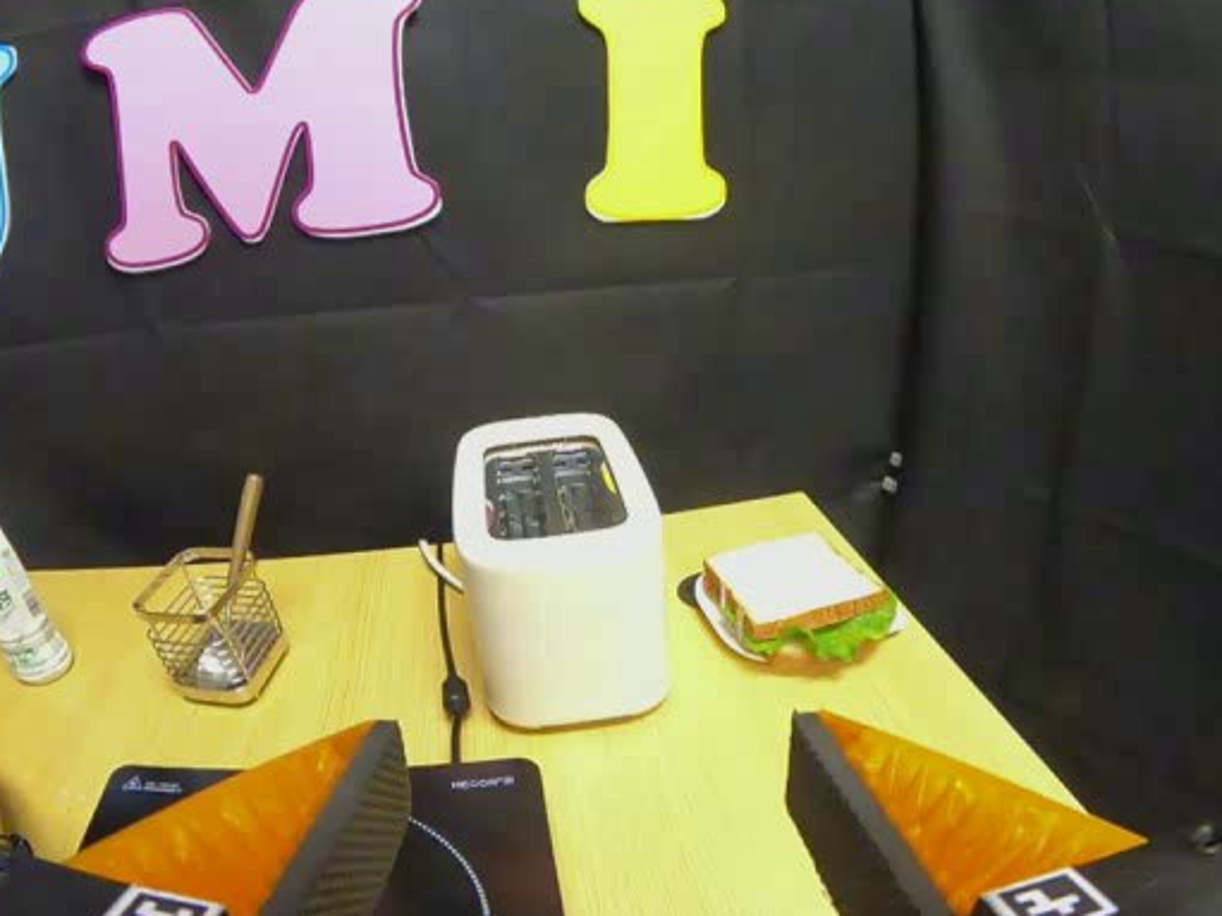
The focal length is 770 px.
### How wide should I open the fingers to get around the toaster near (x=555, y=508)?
4.6 inches

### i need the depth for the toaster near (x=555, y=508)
19.4 inches

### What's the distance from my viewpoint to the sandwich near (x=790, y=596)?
20.3 inches

